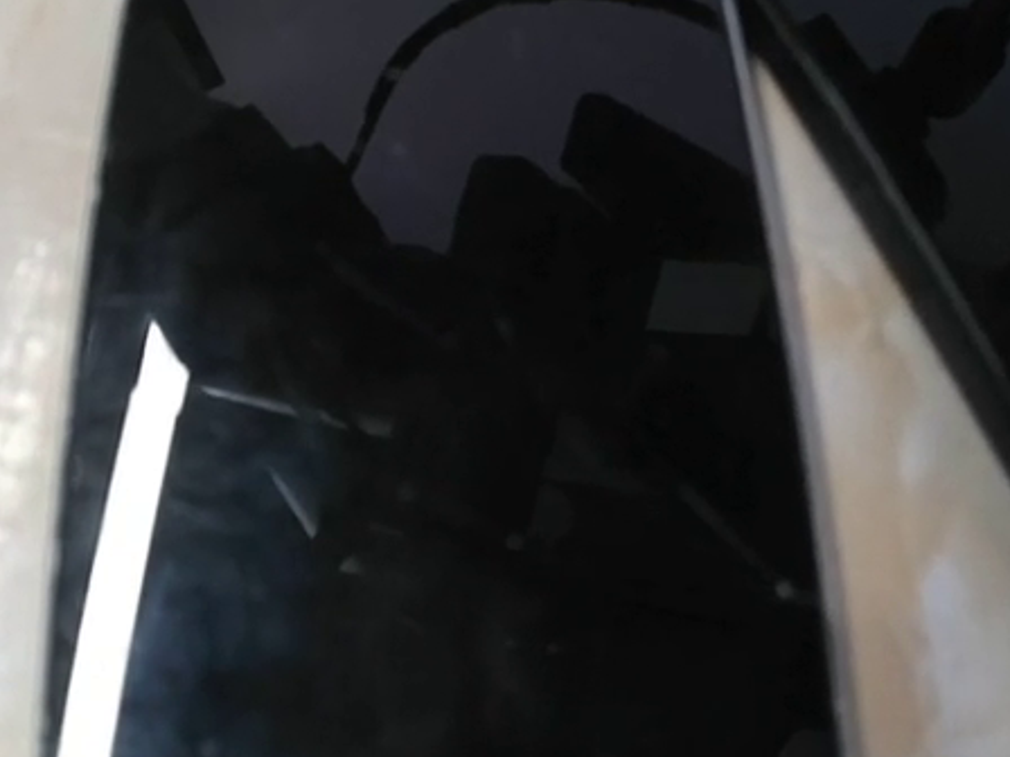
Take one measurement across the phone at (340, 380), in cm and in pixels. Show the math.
True span ≈ 6.9 cm
Endpoints: (75, 382), (787, 377)
Span in the image = √((787 − 75)² + (382 − 377)²) = 712 px
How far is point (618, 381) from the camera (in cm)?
10.8
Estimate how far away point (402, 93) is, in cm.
12.2
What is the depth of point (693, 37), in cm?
12.7
